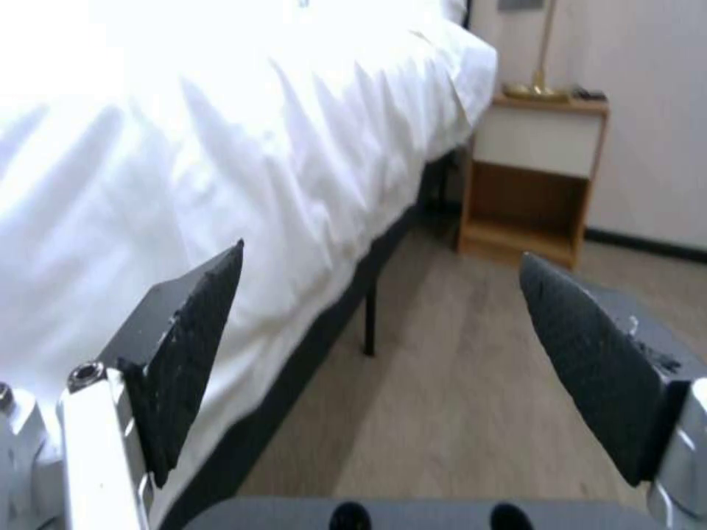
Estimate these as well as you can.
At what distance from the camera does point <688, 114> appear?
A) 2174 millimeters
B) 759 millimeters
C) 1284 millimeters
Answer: C
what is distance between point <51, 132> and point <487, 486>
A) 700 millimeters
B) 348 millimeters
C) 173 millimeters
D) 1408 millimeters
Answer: A
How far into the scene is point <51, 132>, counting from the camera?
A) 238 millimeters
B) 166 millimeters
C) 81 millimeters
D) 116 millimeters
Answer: B
